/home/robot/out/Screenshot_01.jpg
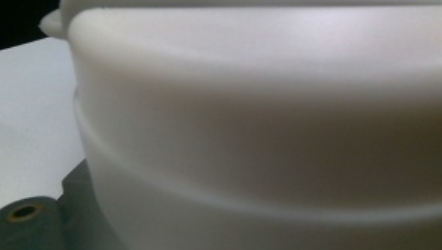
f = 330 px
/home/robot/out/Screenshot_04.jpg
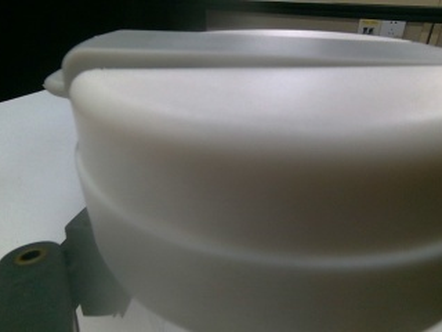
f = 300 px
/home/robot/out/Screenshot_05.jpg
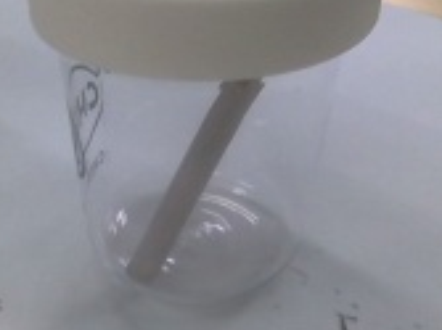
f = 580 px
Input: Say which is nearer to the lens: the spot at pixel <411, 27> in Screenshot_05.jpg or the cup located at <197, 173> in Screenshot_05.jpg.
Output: the cup located at <197, 173> in Screenshot_05.jpg
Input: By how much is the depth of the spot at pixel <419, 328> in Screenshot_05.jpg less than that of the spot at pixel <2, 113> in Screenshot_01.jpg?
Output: 129mm
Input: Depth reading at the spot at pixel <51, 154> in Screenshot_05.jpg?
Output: approx. 239mm
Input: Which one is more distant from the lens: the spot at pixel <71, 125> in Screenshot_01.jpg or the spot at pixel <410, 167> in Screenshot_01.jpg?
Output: the spot at pixel <71, 125> in Screenshot_01.jpg
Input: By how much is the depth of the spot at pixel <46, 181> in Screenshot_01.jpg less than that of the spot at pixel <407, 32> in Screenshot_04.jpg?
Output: 932mm
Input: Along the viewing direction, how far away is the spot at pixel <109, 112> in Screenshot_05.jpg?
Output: approx. 139mm
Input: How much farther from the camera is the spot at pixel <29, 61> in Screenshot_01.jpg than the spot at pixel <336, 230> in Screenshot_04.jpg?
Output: 352mm
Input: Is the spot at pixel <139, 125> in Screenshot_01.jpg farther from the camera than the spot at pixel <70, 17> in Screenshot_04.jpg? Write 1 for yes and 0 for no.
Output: 0
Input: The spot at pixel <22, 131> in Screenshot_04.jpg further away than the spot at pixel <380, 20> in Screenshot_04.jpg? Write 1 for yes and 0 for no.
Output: 0
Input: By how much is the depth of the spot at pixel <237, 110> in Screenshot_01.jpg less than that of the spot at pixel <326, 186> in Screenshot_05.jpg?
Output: 177mm
